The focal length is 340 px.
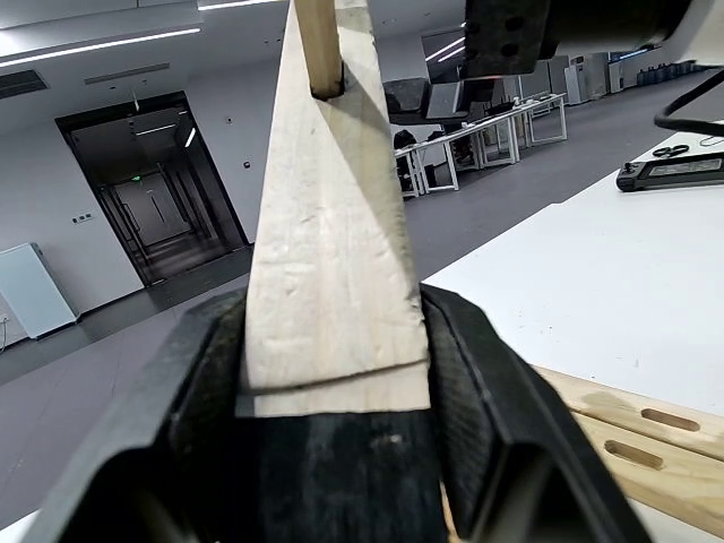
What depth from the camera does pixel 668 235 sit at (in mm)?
467

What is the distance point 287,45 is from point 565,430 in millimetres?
117

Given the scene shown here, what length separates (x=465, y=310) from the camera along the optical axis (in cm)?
7.3

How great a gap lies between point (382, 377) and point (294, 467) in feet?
0.074

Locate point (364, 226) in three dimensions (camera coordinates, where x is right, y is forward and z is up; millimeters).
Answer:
(2, 83, 14)

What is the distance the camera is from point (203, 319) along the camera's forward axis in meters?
0.069

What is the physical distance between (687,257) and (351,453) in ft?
1.750

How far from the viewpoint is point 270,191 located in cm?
8.9

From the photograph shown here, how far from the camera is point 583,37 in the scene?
139 mm

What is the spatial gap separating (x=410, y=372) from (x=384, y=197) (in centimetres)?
4.4

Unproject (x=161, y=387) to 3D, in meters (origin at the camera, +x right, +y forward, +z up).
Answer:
(-0.032, 0.056, -0.017)

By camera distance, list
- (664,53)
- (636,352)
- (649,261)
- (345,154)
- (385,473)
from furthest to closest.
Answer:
(649,261) → (636,352) → (664,53) → (345,154) → (385,473)

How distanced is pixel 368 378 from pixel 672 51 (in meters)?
0.188

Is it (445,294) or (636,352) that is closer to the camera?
(445,294)

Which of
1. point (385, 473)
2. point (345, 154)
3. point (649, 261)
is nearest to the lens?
point (385, 473)

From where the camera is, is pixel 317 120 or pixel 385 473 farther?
pixel 317 120

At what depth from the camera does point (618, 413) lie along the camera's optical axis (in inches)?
8.72

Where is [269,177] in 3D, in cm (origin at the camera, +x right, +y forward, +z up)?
(-2.3, 9.0, 2.8)

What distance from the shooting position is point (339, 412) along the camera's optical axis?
0.065m

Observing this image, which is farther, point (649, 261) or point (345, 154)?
point (649, 261)

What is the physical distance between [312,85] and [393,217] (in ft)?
0.150

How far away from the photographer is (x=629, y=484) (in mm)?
188

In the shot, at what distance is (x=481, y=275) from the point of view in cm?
54.8
